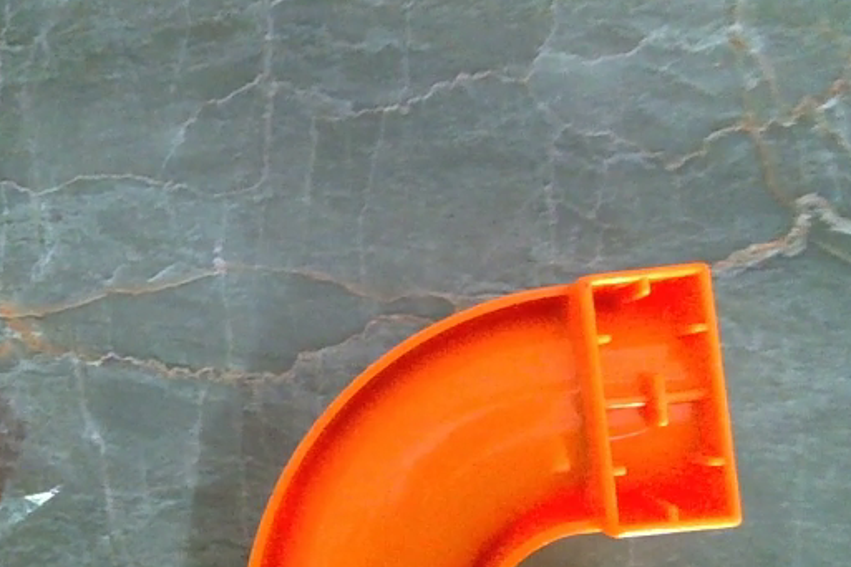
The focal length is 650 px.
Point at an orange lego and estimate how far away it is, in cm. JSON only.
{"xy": [553, 413], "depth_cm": 7.8}
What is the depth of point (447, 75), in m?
0.100
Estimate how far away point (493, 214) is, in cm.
9.9
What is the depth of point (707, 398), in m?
0.076
